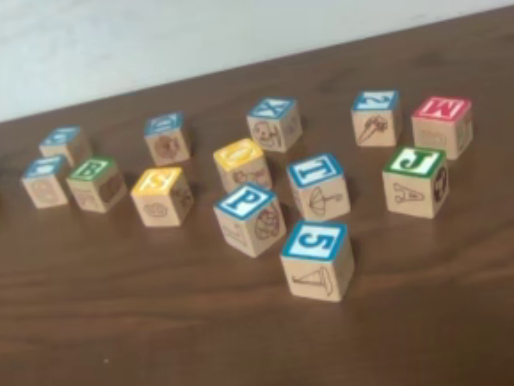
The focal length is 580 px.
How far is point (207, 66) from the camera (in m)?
0.616
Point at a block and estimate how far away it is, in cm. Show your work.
Pixel: (248, 212)
Edge pixels: (231, 192), (271, 245)
Span in pixels = √((271 - 231)² + (245 - 192)²) = 66 px
Real span ≈ 4.1 cm
Distance from the camera = focal length · real span / span in pixels = 580 · 4.1 / 66 = 36.0 cm
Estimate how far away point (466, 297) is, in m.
0.292
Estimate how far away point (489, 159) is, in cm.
37.9
